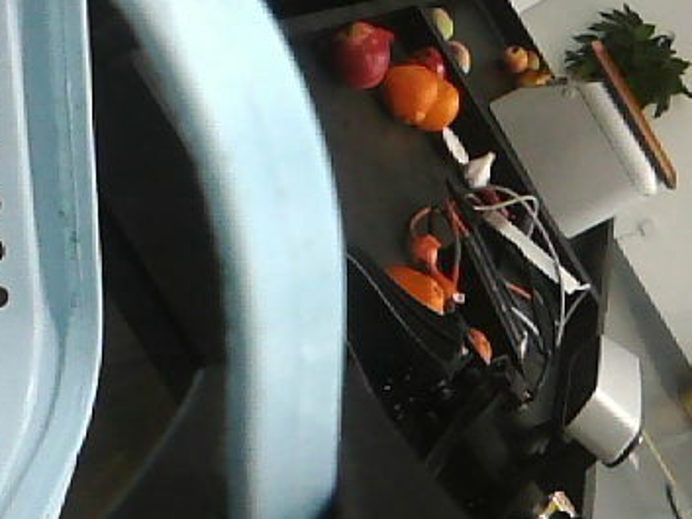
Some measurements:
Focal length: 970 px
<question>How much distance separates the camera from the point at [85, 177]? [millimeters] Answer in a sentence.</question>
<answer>The camera is 292 mm from the point at [85, 177].</answer>
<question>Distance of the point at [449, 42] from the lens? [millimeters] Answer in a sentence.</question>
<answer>The depth is 2195 mm.</answer>
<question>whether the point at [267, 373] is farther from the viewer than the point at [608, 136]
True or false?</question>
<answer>false</answer>
